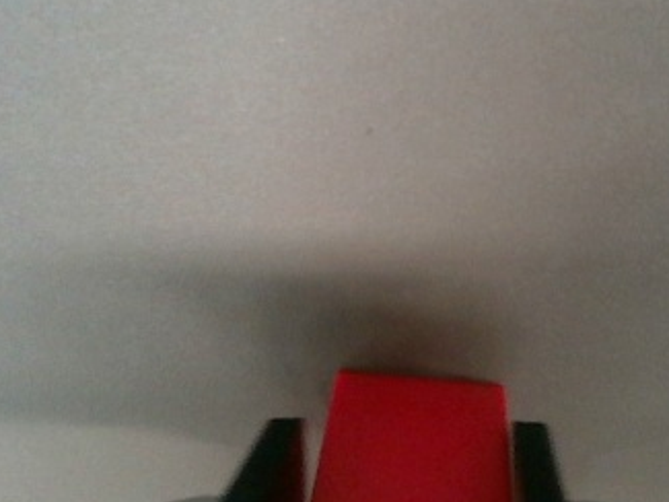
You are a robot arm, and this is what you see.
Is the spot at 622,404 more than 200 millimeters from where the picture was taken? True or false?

false

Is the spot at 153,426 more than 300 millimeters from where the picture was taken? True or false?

false

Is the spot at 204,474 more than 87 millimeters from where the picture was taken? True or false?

true

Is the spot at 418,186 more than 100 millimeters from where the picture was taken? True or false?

true

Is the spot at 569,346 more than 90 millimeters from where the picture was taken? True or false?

true

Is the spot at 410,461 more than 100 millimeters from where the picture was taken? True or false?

true

